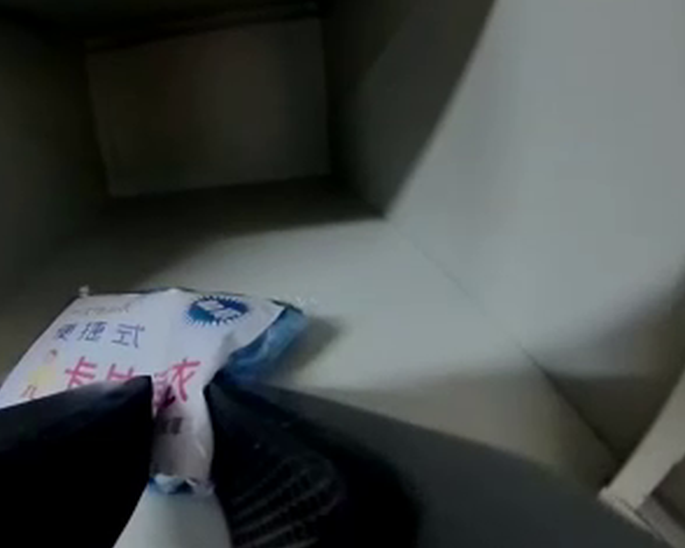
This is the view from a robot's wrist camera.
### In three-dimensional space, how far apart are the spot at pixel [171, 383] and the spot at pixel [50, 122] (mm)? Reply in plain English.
About 297 millimetres, straight-line.

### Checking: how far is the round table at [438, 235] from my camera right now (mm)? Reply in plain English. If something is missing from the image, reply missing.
missing

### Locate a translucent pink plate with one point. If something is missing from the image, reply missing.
missing

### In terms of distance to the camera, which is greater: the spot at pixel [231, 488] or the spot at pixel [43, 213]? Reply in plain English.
The spot at pixel [43, 213] is the farther one.

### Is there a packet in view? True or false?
true

